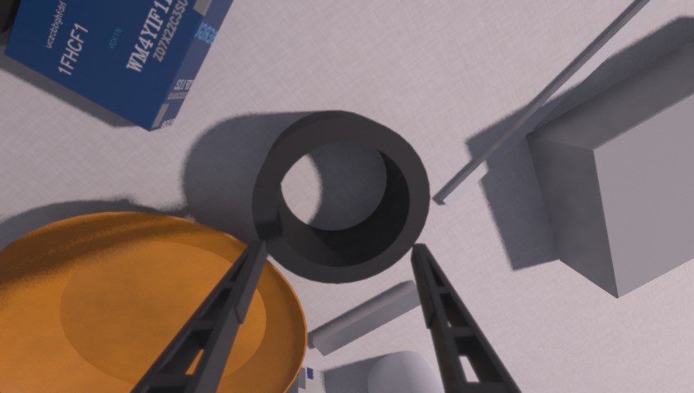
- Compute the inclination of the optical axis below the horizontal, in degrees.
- around 67 degrees
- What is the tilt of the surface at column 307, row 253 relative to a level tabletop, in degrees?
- around 90 degrees
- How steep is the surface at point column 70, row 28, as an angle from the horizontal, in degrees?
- around 0 degrees
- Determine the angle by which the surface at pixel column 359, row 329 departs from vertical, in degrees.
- around 90 degrees
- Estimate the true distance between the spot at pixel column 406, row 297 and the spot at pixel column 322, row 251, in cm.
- around 9.7 centimetres
